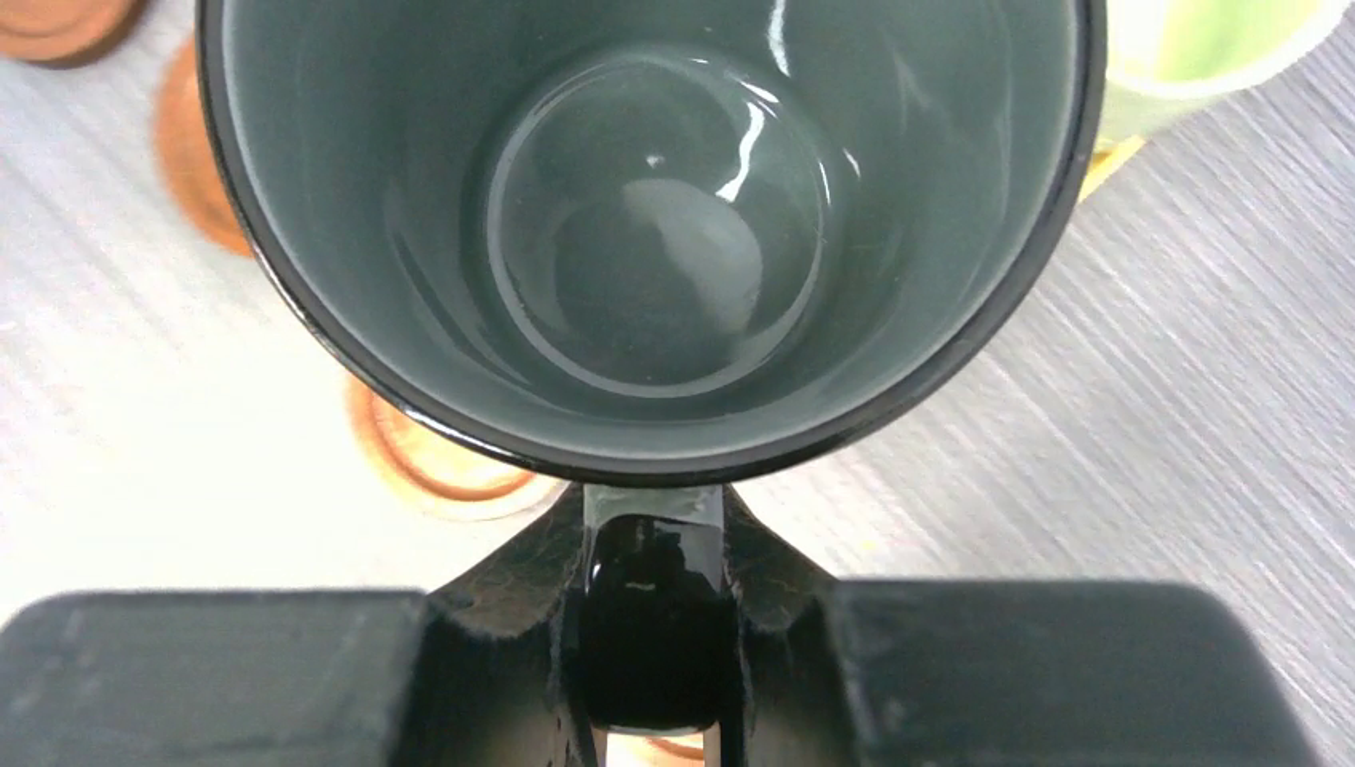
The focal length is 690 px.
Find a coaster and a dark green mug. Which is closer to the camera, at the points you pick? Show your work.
Coaster: at (181, 123), depth ~ 30.3 cm
Dark green mug: at (651, 227), depth ~ 14.7 cm
Compare the depths: 14.7 < 30.3
Answer: dark green mug
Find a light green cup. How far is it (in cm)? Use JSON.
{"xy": [1197, 48], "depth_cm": 25.5}
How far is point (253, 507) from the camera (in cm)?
32.5
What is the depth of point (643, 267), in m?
0.148
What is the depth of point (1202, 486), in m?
0.284
